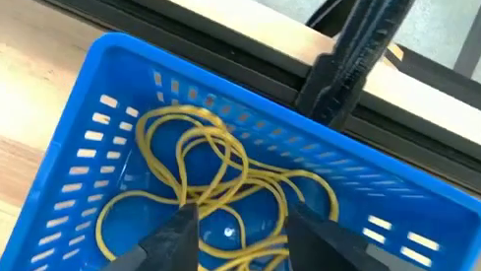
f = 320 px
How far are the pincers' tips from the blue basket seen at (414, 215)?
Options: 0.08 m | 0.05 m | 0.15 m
0.08 m
